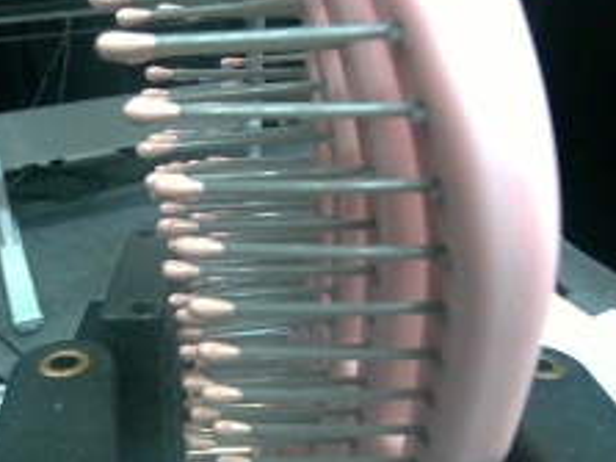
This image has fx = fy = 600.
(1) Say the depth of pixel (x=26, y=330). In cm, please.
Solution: Pixel (x=26, y=330) appears at a camera distance of 132.8 centimetres.
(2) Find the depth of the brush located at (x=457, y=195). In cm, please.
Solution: The estimated depth of the brush located at (x=457, y=195) from the camera is 5.7 centimetres.
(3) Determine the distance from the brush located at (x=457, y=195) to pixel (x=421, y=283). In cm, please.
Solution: The 3D distance between the brush located at (x=457, y=195) and pixel (x=421, y=283) comes to 1.0 centimetres.
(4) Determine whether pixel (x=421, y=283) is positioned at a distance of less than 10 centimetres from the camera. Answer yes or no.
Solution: Yes
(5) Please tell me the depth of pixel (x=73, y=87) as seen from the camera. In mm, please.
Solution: The distance from the camera to pixel (x=73, y=87) is 1627 millimetres.
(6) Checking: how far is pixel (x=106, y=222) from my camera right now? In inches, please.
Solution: The estimated depth of pixel (x=106, y=222) from the camera is 69.4 inches.
